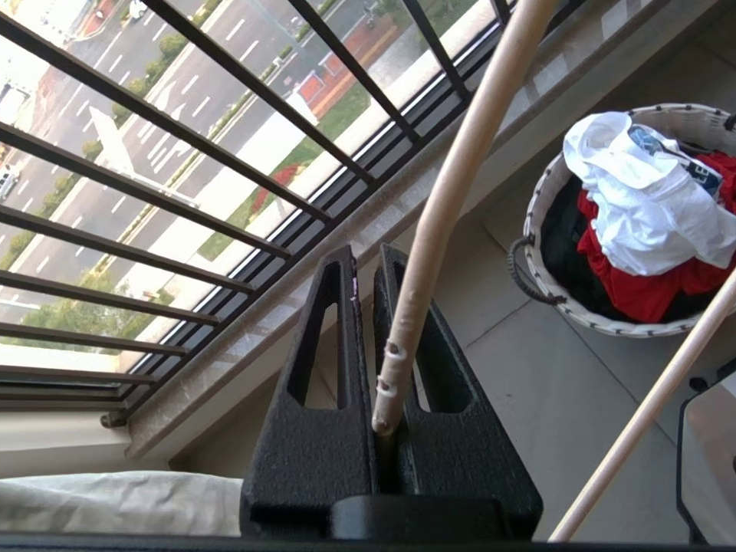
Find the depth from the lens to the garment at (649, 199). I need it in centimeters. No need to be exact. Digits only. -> 72
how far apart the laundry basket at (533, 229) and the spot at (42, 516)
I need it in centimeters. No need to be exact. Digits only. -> 88
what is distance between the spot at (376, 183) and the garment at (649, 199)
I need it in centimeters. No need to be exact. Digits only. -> 54
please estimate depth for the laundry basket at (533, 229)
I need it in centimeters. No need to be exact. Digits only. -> 93
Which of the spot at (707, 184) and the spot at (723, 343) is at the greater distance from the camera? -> spot at (723, 343)
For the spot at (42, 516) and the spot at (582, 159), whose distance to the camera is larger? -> spot at (582, 159)
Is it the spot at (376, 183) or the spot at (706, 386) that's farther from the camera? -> spot at (376, 183)
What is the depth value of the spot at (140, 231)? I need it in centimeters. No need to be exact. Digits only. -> 90
